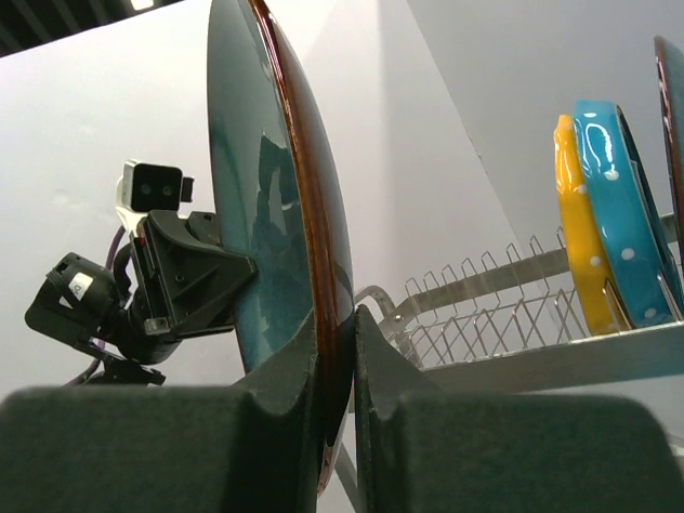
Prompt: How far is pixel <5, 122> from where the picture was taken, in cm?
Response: Depth: 60.6 cm.

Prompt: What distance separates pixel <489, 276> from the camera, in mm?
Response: 530 mm from the camera.

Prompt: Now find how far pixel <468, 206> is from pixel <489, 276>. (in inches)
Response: The distance is about 10.7 in.

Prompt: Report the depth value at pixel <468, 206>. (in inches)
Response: About 30.4 in.

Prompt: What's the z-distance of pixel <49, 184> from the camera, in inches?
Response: Roughly 24.2 in from the viewpoint.

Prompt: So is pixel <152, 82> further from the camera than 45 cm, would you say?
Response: yes

